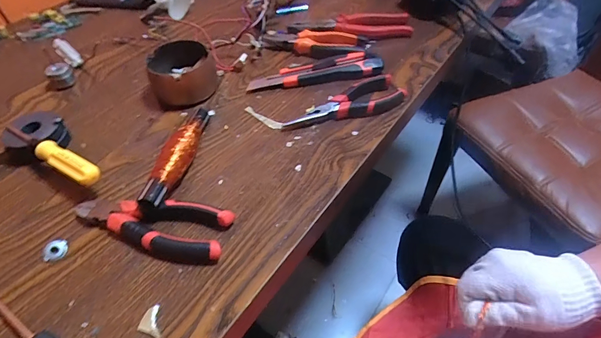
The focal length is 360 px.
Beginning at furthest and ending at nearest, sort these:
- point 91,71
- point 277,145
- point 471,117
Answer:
point 471,117 > point 91,71 > point 277,145

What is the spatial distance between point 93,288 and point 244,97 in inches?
11.13

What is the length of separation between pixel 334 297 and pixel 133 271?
819 millimetres

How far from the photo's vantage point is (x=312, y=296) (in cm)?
105.4

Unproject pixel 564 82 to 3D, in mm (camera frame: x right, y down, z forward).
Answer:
(628, -206, 847)

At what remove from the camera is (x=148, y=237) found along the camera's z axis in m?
0.327

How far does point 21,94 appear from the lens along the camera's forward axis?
50.8 centimetres

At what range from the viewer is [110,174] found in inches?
15.73

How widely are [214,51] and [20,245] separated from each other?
34.7 cm

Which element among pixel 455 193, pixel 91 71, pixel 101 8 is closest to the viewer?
pixel 91 71

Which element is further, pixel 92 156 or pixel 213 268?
pixel 92 156

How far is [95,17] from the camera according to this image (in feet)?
2.104

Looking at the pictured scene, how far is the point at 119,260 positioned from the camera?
33.1 cm

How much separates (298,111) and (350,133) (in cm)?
7.8

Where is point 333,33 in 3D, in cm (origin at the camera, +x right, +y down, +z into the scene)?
(5.0, -20.4, 53.7)

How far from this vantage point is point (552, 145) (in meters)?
0.783

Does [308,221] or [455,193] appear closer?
[308,221]

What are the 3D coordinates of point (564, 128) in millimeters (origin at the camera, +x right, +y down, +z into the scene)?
(595, -92, 803)

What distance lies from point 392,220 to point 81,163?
0.985 metres

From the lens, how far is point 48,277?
0.321 m

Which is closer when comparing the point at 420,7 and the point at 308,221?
the point at 308,221

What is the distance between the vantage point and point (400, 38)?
0.547 meters

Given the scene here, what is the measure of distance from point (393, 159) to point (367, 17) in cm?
80.0
